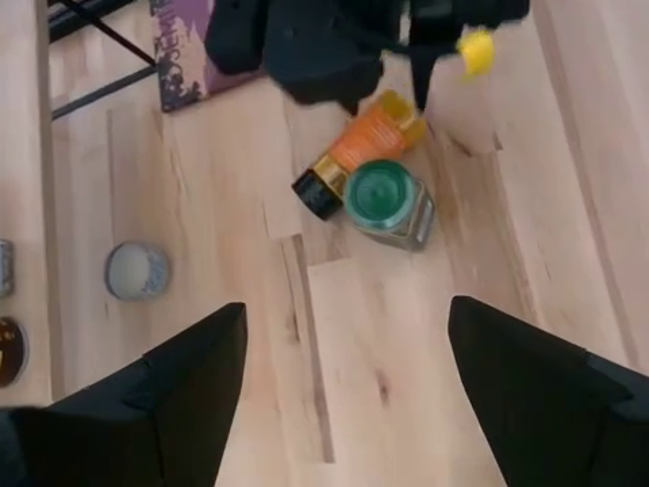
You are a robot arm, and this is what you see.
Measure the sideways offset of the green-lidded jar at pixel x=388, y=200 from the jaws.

3.9 centimeters right or so.

